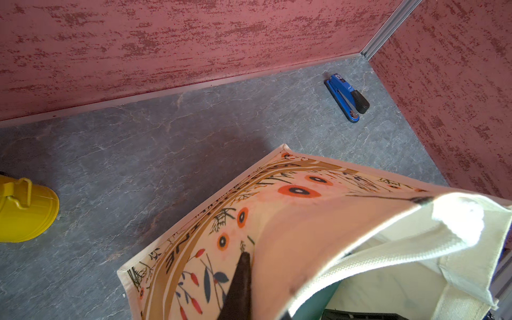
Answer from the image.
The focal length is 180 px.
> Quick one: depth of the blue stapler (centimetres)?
~53.3 cm
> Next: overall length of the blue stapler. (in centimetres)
~14.2 cm
